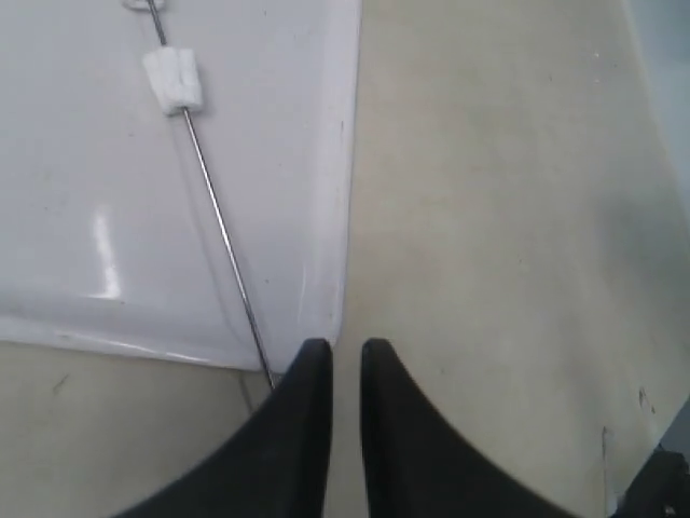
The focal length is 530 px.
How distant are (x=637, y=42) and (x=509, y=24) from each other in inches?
16.75

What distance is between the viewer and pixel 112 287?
7.82 inches

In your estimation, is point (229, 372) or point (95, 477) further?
point (229, 372)

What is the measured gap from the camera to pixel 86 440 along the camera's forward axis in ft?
0.598

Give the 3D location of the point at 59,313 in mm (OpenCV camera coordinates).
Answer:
(-96, 26, 181)

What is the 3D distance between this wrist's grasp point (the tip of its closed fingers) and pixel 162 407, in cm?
11.4

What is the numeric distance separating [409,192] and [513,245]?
0.413 feet

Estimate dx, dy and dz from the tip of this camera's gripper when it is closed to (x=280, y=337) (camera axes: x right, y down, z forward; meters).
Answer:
(-0.030, 0.015, 0.122)

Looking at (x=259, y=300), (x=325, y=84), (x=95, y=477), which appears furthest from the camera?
(x=325, y=84)

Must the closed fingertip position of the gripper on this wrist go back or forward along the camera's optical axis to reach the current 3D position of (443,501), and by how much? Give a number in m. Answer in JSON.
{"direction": "back", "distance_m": 0.058}

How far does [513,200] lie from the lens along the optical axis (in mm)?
436

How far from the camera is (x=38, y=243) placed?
18.5cm

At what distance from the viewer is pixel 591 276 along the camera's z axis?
510 mm

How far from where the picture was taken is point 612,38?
72.4 cm

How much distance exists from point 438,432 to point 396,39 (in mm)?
336

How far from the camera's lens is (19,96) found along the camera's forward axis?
19.2 cm

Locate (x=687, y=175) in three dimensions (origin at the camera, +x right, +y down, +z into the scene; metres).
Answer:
(0.543, -0.094, 0.846)

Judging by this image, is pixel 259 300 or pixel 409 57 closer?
pixel 259 300

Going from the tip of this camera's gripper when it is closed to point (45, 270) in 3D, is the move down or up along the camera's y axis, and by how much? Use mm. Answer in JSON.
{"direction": "up", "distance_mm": 20}

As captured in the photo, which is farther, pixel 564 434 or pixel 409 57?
pixel 564 434

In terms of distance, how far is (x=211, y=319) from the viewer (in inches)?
8.77

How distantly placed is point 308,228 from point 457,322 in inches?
5.23

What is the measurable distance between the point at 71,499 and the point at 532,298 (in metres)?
0.344

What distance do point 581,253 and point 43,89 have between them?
46.1 centimetres

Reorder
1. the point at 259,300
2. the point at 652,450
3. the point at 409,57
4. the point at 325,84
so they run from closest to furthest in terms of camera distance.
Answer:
the point at 259,300 → the point at 325,84 → the point at 409,57 → the point at 652,450

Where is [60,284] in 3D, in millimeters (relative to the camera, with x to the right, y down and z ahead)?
(-99, 17, 187)

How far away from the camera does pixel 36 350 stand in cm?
17.8
